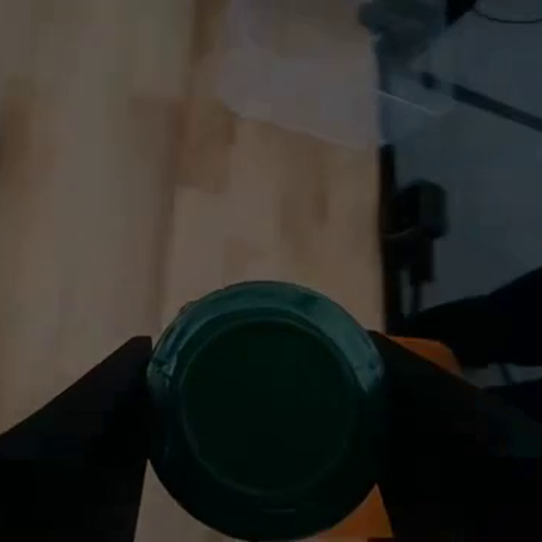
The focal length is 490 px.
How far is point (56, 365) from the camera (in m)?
0.33
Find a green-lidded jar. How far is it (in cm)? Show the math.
Location: (267, 363)
Opposite edges: (154, 410), (381, 410)
Size in the image = 381 - 154 = 227 px
Actual size ~ 3.9 cm
Distance from the camera = focal length * actual size / size in the image = 490 * 3.9 / 227 = 8.4 cm
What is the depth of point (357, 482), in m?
0.08
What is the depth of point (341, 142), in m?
0.47
